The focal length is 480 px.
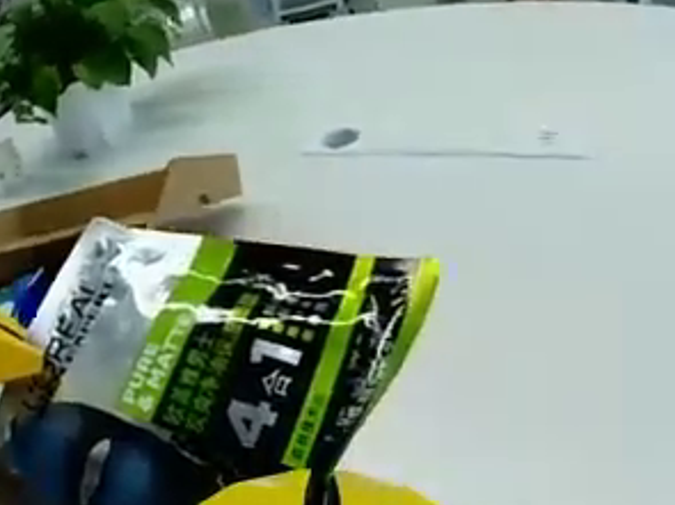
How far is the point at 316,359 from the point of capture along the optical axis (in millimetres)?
139

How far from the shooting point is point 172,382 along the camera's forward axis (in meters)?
0.148

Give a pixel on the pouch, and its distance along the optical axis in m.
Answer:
(225,334), 0.154 m

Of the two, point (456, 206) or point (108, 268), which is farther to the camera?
point (456, 206)

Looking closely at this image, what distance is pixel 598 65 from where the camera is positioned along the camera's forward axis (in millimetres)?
527

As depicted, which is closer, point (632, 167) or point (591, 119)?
point (632, 167)

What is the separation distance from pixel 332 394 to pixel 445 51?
2.142ft

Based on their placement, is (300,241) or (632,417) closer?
(632,417)

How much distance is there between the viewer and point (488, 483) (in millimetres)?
205

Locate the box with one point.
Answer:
(85, 211)

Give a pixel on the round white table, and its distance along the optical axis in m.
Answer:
(660, 300), 0.253 m

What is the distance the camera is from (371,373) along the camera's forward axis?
132 mm

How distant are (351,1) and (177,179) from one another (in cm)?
332.1

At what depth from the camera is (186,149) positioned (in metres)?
0.610

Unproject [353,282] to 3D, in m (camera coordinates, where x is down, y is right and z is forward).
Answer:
(0.009, 0.005, 0.150)

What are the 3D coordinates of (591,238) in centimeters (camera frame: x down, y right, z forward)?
(-0.9, 18.0, 31.0)

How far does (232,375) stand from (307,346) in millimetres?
26

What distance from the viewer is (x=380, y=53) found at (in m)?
0.723

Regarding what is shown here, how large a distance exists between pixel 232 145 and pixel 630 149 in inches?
17.58

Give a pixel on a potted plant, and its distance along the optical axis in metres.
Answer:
[76,23], 0.571 metres

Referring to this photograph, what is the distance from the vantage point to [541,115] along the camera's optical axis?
0.456 meters
